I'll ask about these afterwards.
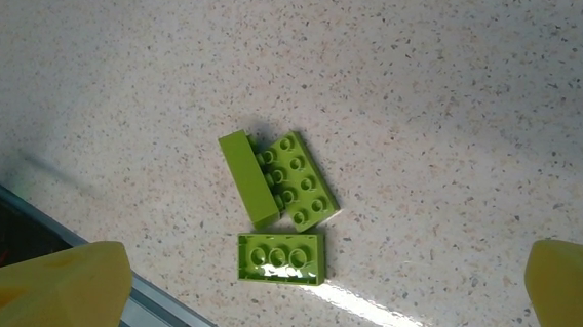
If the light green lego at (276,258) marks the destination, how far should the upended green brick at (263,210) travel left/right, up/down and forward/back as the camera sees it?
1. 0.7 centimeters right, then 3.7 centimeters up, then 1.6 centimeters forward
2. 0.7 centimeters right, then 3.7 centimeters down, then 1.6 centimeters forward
2
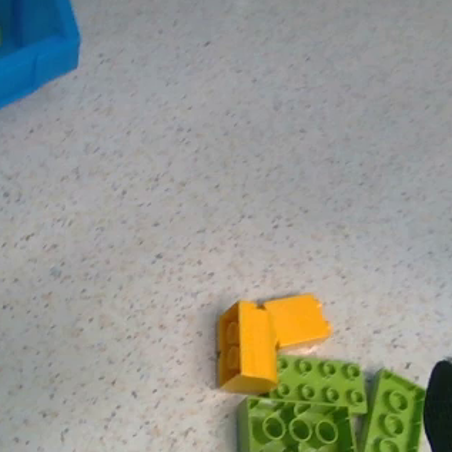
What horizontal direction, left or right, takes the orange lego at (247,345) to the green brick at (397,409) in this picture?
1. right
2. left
1
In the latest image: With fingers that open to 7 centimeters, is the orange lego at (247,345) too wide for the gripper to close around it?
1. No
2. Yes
1
